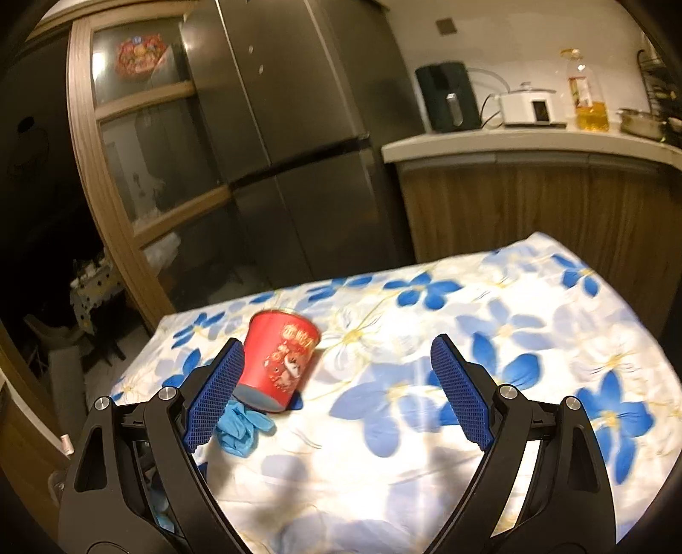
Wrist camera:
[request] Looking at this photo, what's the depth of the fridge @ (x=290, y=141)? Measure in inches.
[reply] The fridge @ (x=290, y=141) is at a depth of 29.3 in.
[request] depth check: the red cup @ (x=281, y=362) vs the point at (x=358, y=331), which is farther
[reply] Out of the red cup @ (x=281, y=362) and the point at (x=358, y=331), the one further from the camera is the point at (x=358, y=331).
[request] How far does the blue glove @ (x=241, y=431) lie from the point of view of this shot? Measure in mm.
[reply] From where the picture was taken, the blue glove @ (x=241, y=431) is about 168 mm away.
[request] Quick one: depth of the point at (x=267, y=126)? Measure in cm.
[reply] The point at (x=267, y=126) has a depth from the camera of 75.5 cm.
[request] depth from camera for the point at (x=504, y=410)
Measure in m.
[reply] From the lens, the point at (x=504, y=410) is about 0.060 m away.
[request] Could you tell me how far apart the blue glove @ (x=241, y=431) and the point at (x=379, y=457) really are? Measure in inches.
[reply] The actual distance between the blue glove @ (x=241, y=431) and the point at (x=379, y=457) is close to 4.3 in.
